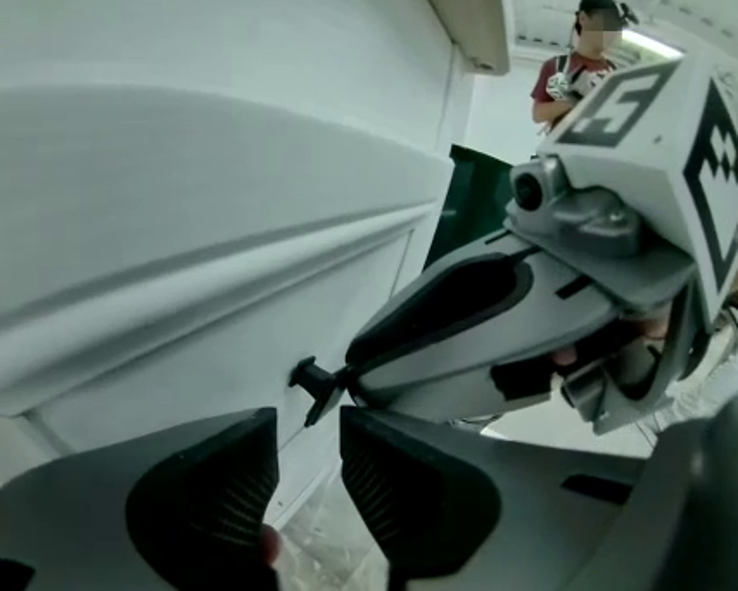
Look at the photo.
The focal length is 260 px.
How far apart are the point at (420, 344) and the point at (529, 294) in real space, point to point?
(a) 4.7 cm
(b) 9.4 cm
a
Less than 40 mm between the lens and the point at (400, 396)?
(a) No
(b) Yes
a
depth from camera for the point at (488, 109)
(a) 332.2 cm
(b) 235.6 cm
b
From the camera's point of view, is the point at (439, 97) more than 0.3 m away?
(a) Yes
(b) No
b
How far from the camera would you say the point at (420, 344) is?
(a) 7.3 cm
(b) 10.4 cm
b
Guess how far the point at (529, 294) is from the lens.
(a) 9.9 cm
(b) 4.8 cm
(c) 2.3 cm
a
